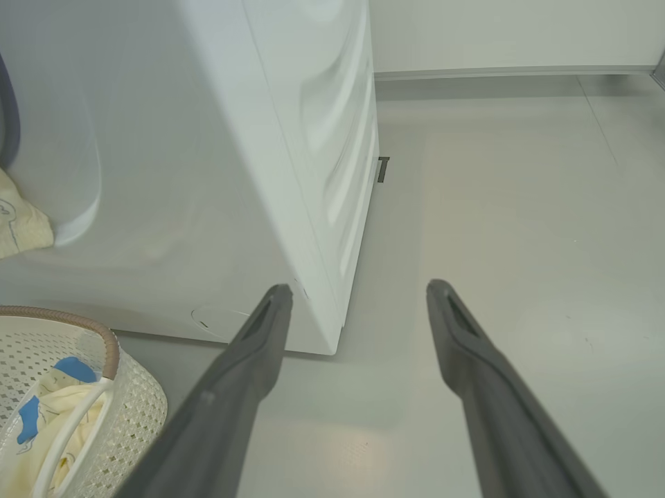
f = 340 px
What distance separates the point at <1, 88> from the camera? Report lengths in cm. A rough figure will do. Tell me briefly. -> The point at <1, 88> is at a depth of 22 centimetres.
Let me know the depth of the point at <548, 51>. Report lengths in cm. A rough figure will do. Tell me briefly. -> The point at <548, 51> appears at a camera distance of 61 centimetres.
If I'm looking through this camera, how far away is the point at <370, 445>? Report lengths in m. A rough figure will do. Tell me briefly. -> The point at <370, 445> lies at roughly 0.38 metres from the camera.
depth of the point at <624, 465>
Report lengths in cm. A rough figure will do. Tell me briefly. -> The camera is separated from the point at <624, 465> by 32 centimetres.
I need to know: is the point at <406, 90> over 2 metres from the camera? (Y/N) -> N
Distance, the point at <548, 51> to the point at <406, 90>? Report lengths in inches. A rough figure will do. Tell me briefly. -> The 3D distance between the point at <548, 51> and the point at <406, 90> comes to 12 inches.
